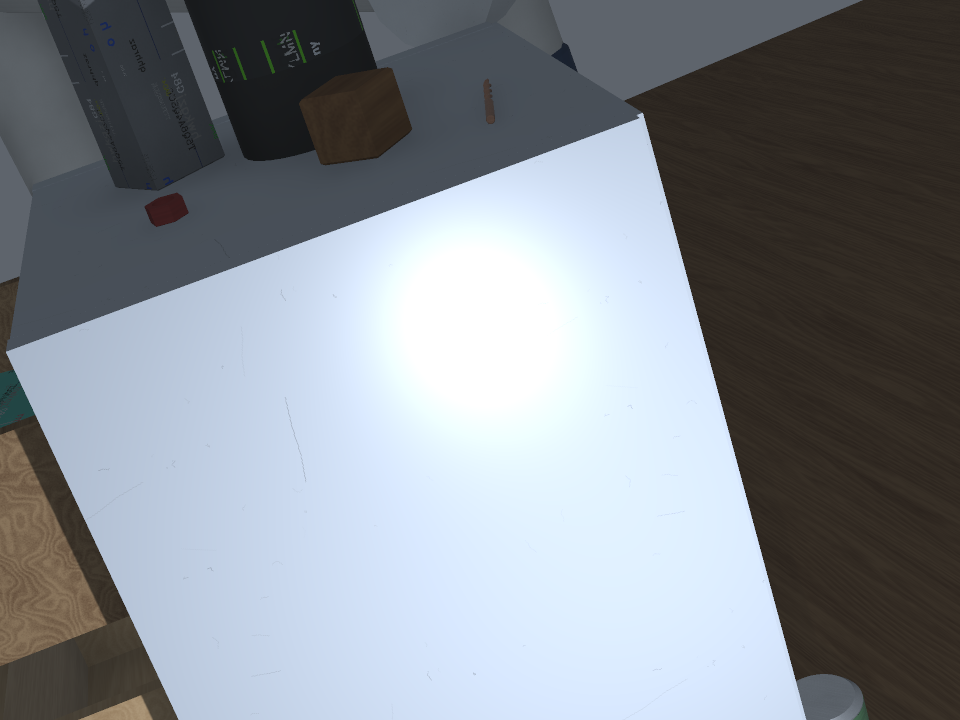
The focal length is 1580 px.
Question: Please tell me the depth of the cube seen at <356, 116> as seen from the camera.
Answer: 68.5 cm.

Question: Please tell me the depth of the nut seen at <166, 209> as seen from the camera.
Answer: 69.6 cm.

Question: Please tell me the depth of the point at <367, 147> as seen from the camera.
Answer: 69.1 cm.

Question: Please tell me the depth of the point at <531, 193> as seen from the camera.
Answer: 62.9 cm.

